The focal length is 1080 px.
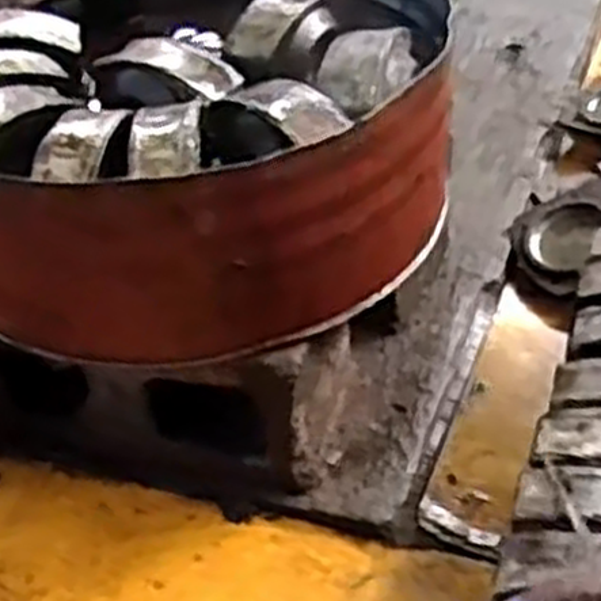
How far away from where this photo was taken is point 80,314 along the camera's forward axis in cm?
95.1

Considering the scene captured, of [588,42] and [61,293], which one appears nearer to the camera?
[61,293]

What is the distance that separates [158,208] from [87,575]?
408 millimetres

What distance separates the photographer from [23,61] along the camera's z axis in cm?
106.8

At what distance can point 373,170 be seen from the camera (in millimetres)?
937

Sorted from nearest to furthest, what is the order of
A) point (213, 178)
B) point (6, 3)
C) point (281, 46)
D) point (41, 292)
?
point (213, 178)
point (41, 292)
point (281, 46)
point (6, 3)

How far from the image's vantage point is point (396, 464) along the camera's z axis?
1.11 metres

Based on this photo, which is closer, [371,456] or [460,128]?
[371,456]

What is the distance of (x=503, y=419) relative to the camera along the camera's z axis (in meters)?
1.18

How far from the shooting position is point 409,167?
0.98m

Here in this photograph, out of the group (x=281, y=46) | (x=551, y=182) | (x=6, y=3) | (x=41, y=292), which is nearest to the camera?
(x=41, y=292)

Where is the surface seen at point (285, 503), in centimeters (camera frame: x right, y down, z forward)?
(-1.5, 20.8, 109.3)

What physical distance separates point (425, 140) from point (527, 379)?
0.36m

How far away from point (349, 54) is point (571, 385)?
1.186ft

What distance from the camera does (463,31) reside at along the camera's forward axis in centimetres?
178.2

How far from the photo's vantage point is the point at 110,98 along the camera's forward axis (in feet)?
3.48

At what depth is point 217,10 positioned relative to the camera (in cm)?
119.7

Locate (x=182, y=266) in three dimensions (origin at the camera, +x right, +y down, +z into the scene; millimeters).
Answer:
(-99, -28, 907)

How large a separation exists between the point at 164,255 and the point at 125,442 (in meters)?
0.29

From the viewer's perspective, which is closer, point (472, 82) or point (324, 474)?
point (324, 474)

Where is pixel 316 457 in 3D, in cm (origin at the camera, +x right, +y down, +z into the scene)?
(1.7, 16.2, 110.4)

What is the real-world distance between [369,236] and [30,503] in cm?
47.8

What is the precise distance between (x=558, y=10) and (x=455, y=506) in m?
1.04
